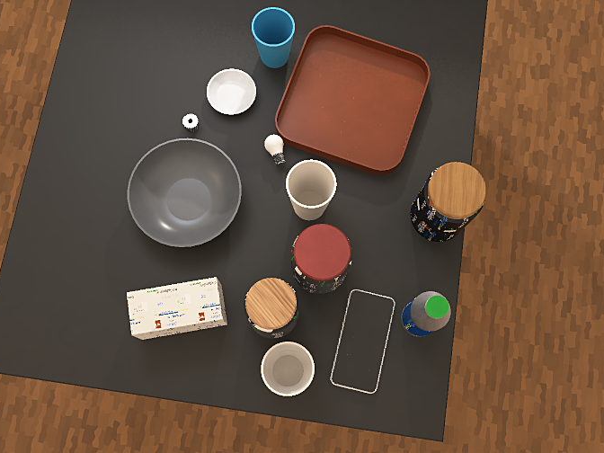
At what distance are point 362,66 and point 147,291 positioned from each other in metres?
0.513

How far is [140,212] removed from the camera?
109.1 centimetres

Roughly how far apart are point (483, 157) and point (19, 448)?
1437 mm

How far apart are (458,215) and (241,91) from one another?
42.7 centimetres

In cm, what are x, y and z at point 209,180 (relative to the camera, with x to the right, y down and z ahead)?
(-14.7, -7.4, 112.7)

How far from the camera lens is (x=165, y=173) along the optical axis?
1.124 m

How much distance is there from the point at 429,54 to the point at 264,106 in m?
0.294

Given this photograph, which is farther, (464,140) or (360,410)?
(464,140)

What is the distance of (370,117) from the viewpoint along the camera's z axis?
1.158 meters

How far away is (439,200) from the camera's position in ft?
3.192

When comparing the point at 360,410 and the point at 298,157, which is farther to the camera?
the point at 298,157

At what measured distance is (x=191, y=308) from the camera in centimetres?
100.7

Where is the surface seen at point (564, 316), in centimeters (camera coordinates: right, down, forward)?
(69.9, 24.1, 186.5)

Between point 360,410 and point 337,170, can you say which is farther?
point 337,170

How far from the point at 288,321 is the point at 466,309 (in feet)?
3.378

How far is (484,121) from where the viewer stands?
1996 millimetres

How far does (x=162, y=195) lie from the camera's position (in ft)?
3.675

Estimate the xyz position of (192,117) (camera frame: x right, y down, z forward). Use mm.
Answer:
(-176, -176, 1138)

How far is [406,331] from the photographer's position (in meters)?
1.075

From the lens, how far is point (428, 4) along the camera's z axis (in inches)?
47.75

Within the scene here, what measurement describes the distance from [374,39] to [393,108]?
0.387 feet
